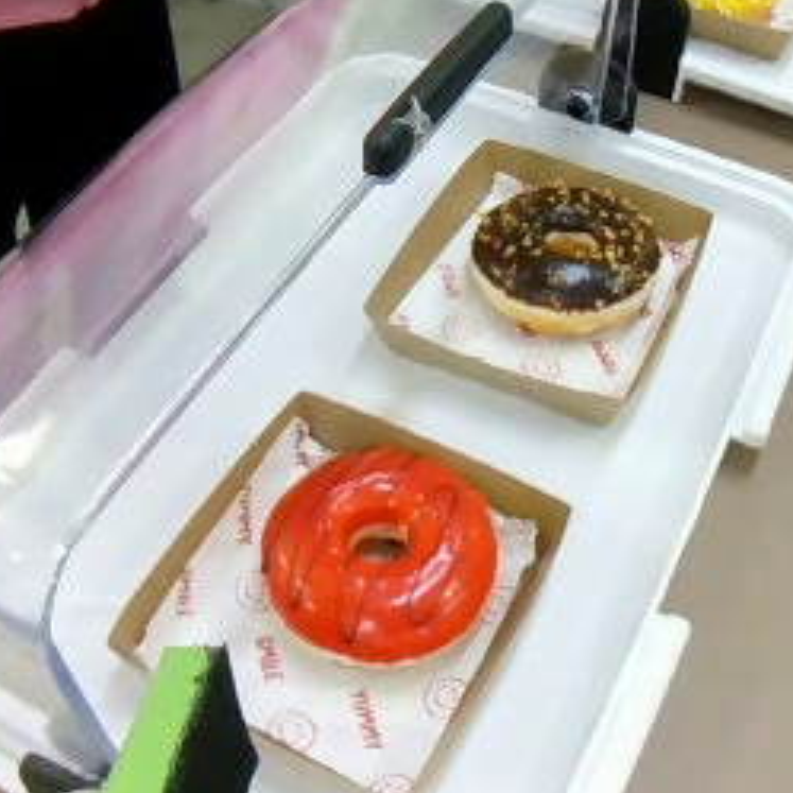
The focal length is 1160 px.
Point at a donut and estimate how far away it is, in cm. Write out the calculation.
Position in the image: (377, 546)
Edge pixels: (262, 557), (498, 557)
Size in pixels = 498 - 262 = 236 px
Real size: about 9.3 cm
Depth = focal length * real size / size in pixels = 1160 * 9.3 / 236 = 45.7 cm
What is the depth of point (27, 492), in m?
0.291
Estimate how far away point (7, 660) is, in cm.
29.9
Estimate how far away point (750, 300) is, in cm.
58.4
